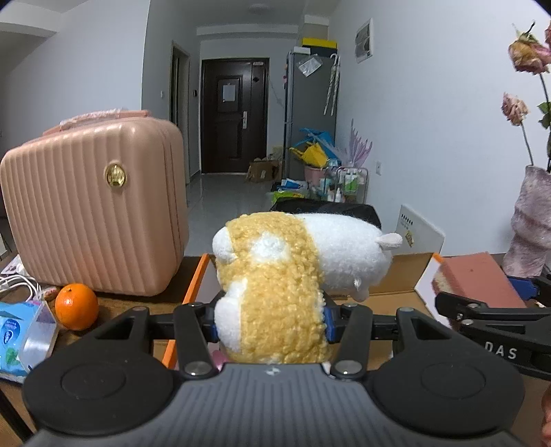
**how far is the spot at pixel <118, 301> from the spot at pixel <238, 197> in real life
Use centimetres.**
303.6 cm

**What's the depth of the spot at pixel <118, 301> in this frame? Use centimetres.**
30.6 cm

**Along the camera's optical axis, how much farther is the spot at pixel <487, 277> than the spot at pixel <326, 342>? Use centimetres.**
4.7 cm

